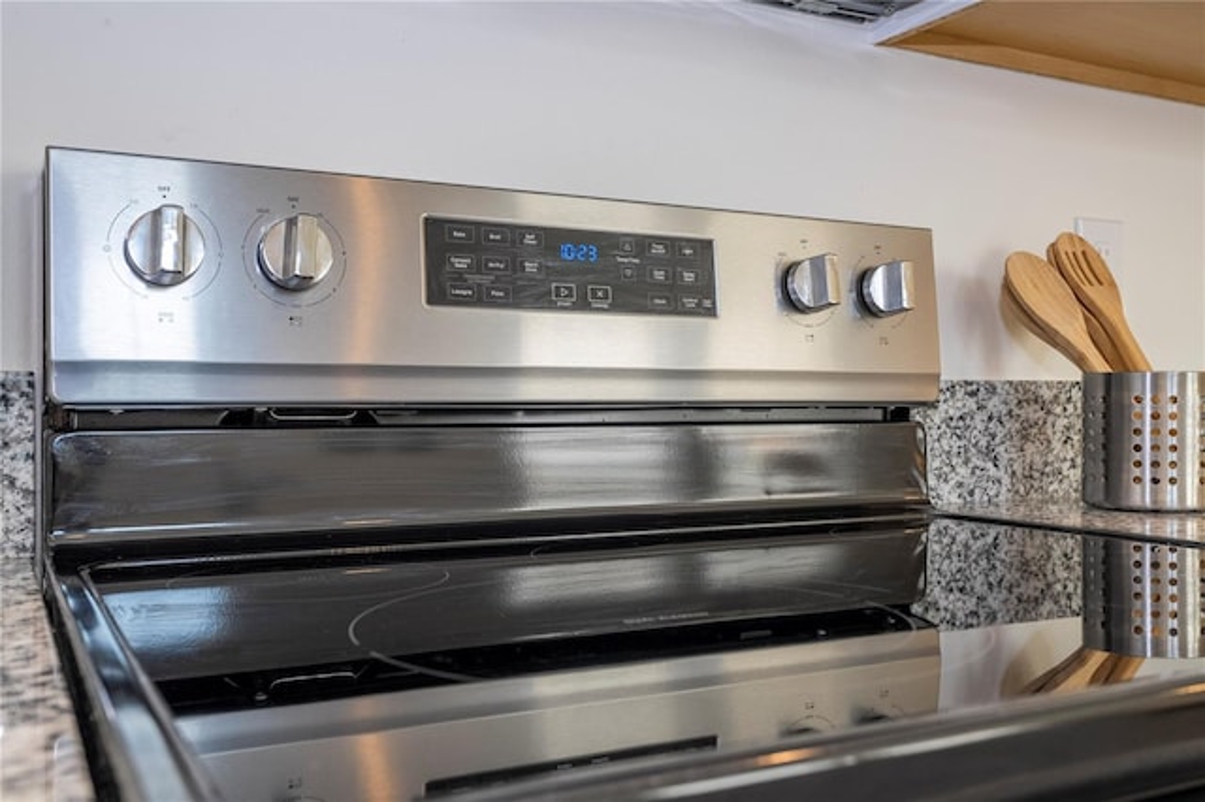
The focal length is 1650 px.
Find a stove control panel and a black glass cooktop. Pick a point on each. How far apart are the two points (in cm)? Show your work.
Stove control panel: pixel (465, 292), depth ~ 139.6 cm
Black glass cooktop: pixel (498, 607), depth ~ 117.3 cm
Offset across the image ~ 24.2 cm
Depth offset = 139.6 - 117.3 = 22.3 cm
Distance = sqrt(offset across the image**2 + depth offset**2) = sqrt(24.2**2 + 22.3**2) = 32.9 cm
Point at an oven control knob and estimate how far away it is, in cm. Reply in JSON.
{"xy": [164, 245], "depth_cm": 127.4}
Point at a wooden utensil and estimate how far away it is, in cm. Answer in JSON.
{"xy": [1098, 294], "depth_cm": 183.0}
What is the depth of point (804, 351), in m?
1.54
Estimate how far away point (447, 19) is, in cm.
154.7
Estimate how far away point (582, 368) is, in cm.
144.6
